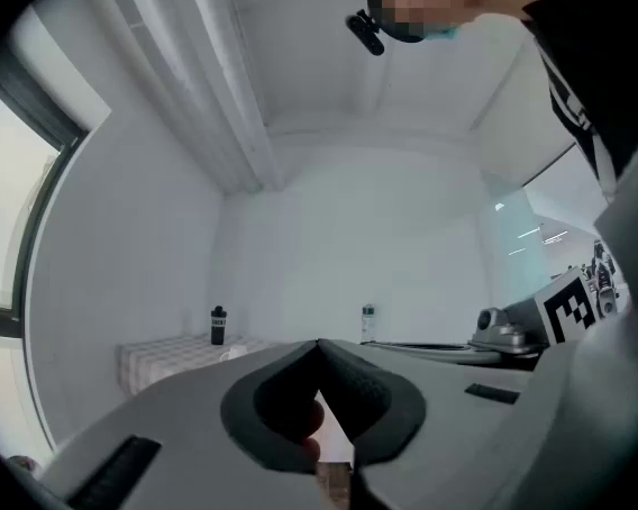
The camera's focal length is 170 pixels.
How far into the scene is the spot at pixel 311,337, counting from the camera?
Around 101 cm.

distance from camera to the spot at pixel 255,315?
I'd say 106 cm.

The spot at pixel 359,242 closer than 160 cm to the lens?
yes

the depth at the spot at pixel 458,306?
Around 99 cm.

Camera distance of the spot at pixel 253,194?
129 cm, roughly.

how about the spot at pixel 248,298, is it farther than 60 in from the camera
no

